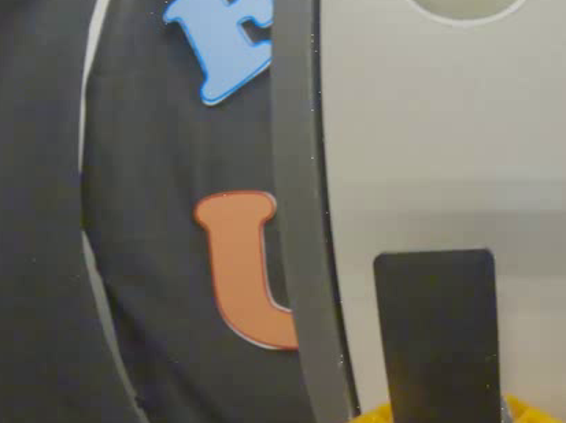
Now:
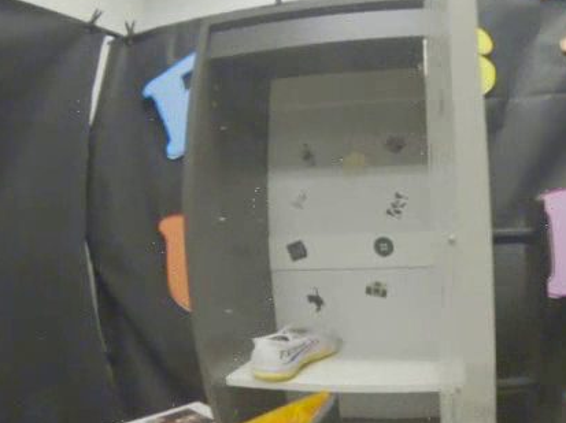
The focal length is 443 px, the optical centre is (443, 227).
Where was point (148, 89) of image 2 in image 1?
[172, 12]
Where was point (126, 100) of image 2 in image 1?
[139, 34]
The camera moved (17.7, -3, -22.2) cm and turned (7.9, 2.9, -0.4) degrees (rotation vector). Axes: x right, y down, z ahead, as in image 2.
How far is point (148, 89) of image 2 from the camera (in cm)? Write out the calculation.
Same point in image 1: (172, 12)
Lens distortion: too large to triangulate
Depth: about 103.1 cm
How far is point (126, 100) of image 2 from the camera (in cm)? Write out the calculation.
Same point in image 1: (139, 34)
Lens distortion: too large to triangulate
Depth: about 102.0 cm
